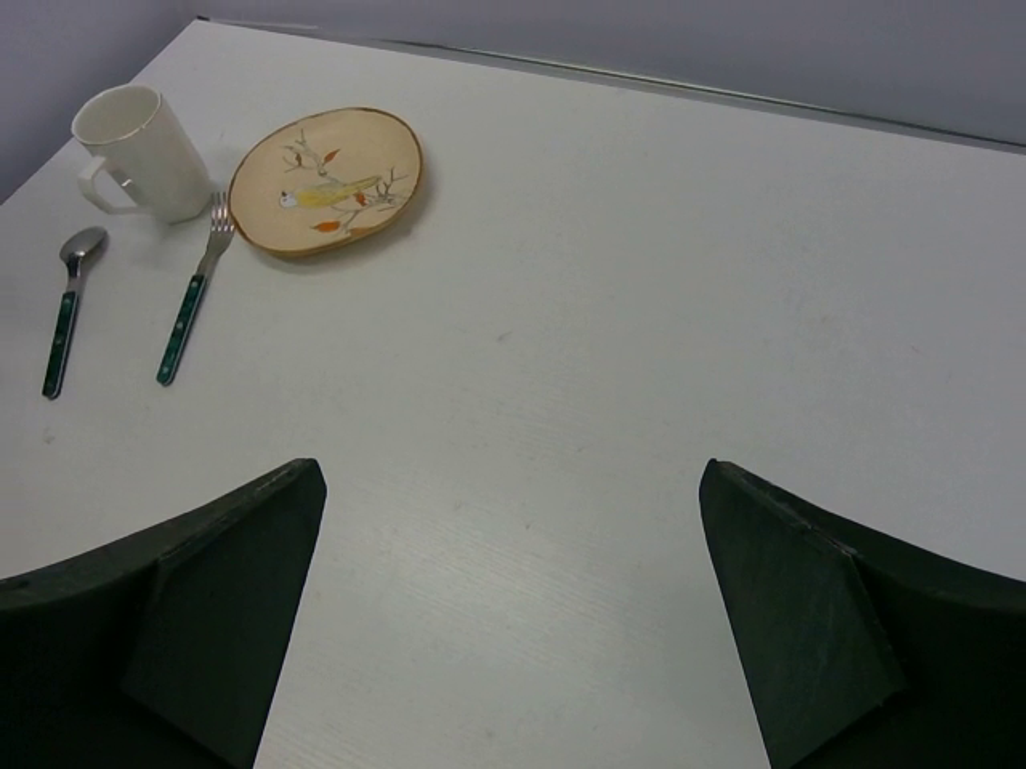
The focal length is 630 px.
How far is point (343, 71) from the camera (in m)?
0.741
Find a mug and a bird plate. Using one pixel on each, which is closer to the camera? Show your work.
Mug: at (133, 136), depth ≈ 54.5 cm
Bird plate: at (337, 175), depth ≈ 63.7 cm
Depths: 54.5 < 63.7
Closer to the camera: mug
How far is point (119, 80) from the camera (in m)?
0.818
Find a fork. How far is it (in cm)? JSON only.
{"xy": [222, 228], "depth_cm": 62.8}
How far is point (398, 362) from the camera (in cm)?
52.3
